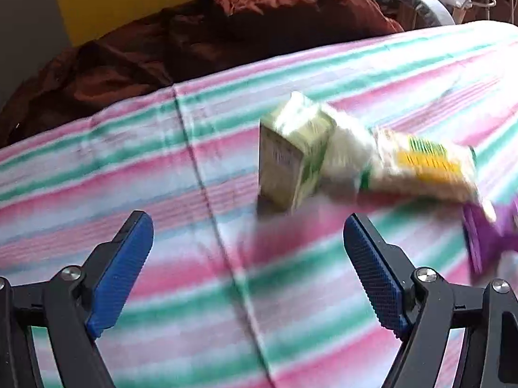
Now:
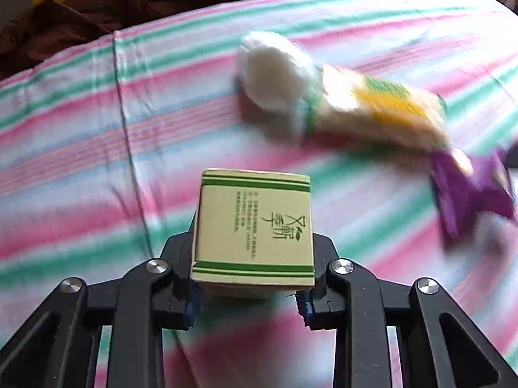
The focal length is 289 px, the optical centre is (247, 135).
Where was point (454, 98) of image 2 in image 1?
[482, 146]
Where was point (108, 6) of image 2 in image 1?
[149, 45]
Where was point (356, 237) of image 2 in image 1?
hidden
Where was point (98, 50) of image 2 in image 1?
[161, 106]
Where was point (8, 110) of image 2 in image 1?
[73, 161]
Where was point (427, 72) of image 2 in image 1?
[460, 122]
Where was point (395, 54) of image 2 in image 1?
[433, 106]
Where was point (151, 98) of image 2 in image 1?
[224, 160]
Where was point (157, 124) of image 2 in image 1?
[234, 187]
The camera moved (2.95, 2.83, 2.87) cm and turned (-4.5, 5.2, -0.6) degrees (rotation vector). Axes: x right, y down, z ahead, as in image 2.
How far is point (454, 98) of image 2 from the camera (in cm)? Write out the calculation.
Same point in image 1: (482, 146)
Lens distortion: too large to triangulate
Depth ≈ 20.7 cm
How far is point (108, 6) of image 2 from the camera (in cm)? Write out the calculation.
Same point in image 1: (149, 45)
Lens distortion: too large to triangulate
Depth ≈ 50.3 cm
